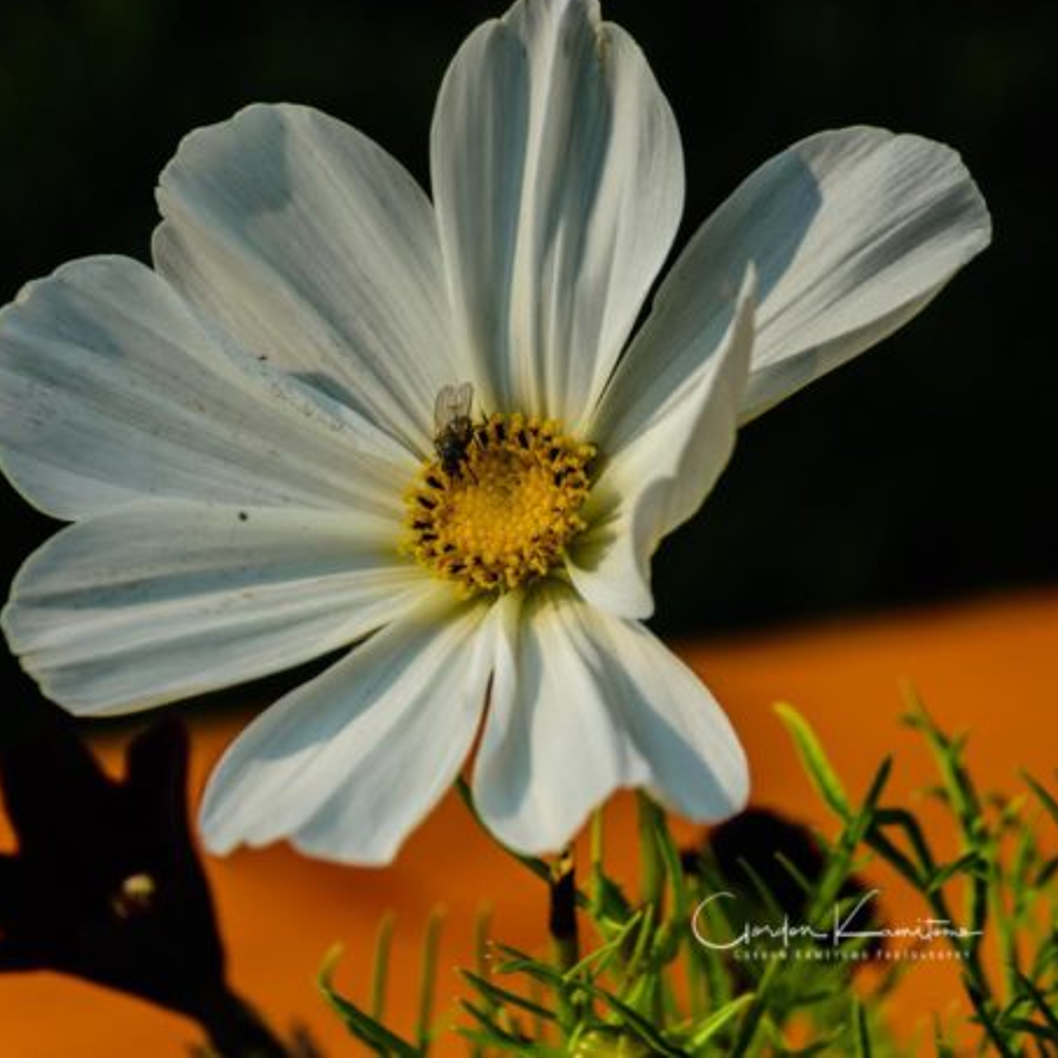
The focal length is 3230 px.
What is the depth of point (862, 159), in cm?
21.7
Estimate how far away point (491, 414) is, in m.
0.25
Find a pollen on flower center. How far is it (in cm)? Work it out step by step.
Location: (500, 505)
Endpoints: (423, 566), (580, 442)
Size in pixels = √((580 - 423)² + (566 - 442)²) = 200 px
True size ≈ 1.5 cm
Distance from the camera = focal length × true size / size in pixels = 3230 × 1.5 / 200 = 24.2 cm
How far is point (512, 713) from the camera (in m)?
0.22
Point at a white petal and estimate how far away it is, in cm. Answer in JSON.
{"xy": [159, 407], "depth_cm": 23.1}
